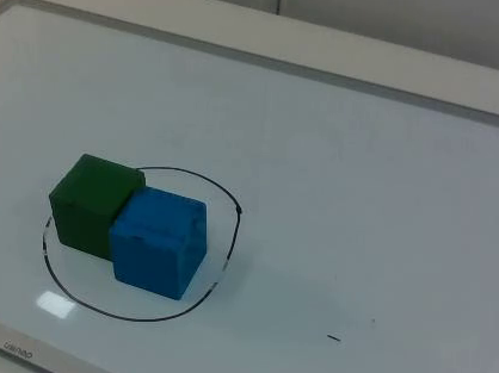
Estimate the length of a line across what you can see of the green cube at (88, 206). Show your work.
Physical size ≈ 6.5 cm
Endpoints: (71, 246), (109, 162)
Size in pixels = √((109 − 71)² + (246 − 162)²) = 92 px
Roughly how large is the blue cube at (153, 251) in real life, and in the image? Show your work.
Physical size ≈ 6.6 cm
Endpoints: (142, 287), (173, 194)
Size in pixels = √((173 − 142)² + (287 − 194)²) = 98 px
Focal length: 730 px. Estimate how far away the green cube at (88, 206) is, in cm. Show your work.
Distance = focal length × physical size / size in pixels = 730 × 6.5 / 92 = 51.6 cm
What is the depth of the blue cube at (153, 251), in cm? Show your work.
Distance = focal length × physical size / size in pixels = 730 × 6.6 / 98 = 49.2 cm
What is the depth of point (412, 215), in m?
0.537
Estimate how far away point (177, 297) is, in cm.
48.9
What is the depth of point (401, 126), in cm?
60.6
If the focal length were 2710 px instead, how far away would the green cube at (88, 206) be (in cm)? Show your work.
Distance = focal length × physical size / size in pixels = 2710 × 6.5 / 92 = 191.5 cm
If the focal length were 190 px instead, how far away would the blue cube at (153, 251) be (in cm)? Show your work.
Distance = focal length × physical size / size in pixels = 190 × 6.6 / 98 = 12.8 cm
